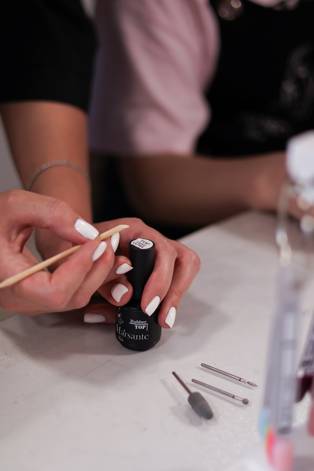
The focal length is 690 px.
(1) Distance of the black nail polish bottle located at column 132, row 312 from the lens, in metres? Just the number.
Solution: 0.482
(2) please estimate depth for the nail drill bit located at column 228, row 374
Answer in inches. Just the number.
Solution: 18.7
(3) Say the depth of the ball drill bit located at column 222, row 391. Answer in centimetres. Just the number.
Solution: 46.0
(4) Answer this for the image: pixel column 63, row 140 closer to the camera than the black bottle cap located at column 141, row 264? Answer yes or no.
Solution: no
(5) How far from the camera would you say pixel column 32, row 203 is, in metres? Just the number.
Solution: 0.463
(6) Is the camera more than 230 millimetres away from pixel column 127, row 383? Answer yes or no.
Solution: yes
